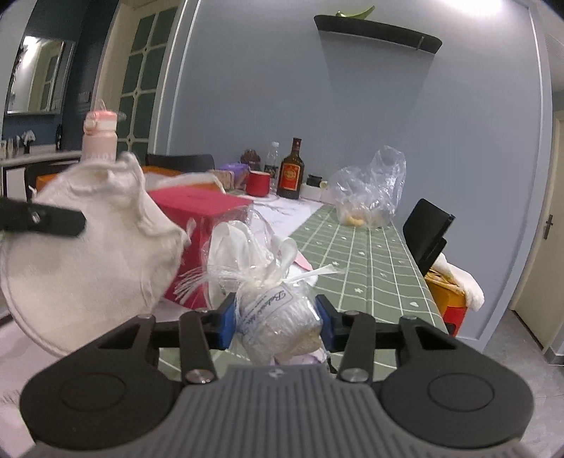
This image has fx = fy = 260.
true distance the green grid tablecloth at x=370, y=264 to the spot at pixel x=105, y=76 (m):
2.172
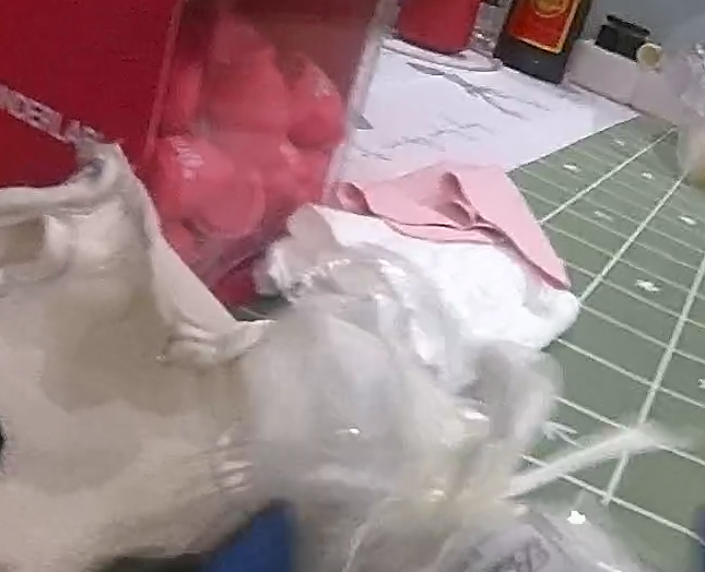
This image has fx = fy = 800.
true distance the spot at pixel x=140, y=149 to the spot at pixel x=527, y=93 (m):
0.685
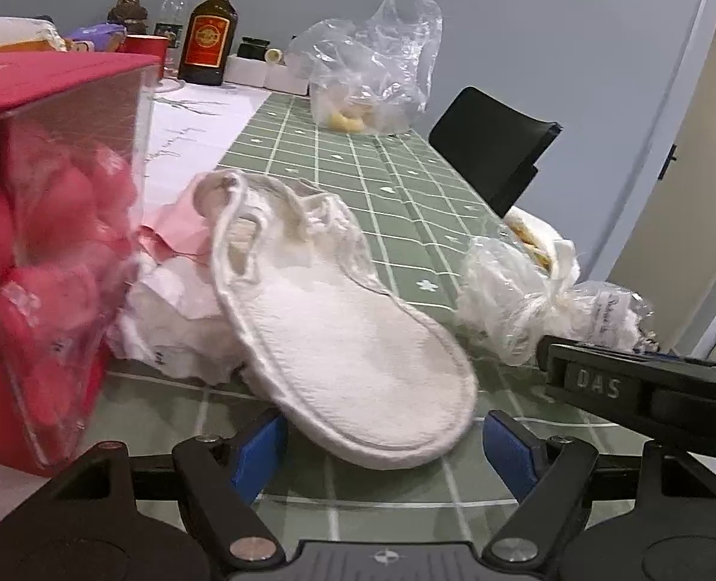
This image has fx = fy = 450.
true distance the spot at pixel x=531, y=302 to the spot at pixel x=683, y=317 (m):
2.367
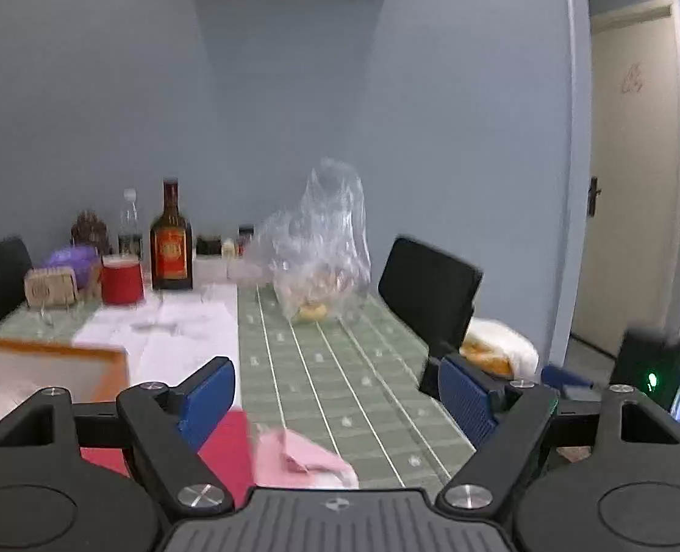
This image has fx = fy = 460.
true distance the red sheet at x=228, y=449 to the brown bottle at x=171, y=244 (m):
0.766
